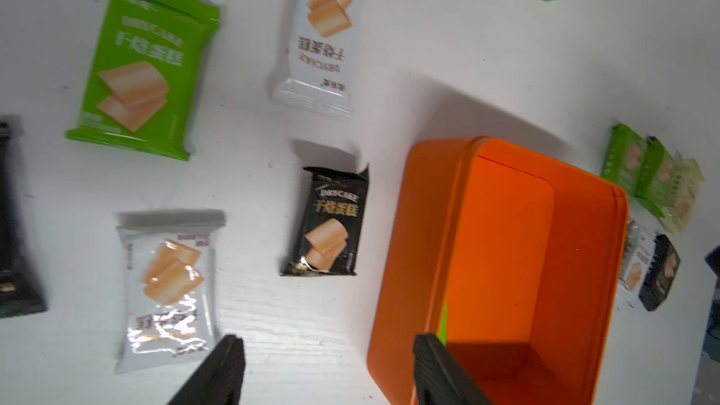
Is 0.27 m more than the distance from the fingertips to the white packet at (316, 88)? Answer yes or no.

Yes

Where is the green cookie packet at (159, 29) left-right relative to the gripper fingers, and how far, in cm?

8.6 cm to the left, approximately.

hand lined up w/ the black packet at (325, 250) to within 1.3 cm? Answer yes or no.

No

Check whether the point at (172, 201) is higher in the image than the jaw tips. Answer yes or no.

Yes.

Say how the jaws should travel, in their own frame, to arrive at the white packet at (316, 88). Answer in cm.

Move 0.9 cm to the left, 5.6 cm up and 12.3 cm forward.

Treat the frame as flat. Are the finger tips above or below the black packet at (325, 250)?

In the frame, the finger tips are below the black packet at (325, 250).

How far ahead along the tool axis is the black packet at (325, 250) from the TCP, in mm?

About 85 mm, forward only.

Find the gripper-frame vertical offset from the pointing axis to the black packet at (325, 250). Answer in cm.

The up/down move of the end effector in its own frame that lines it up with the black packet at (325, 250) is 3.2 cm down.

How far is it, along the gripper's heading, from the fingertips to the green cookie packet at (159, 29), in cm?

10.0 cm.

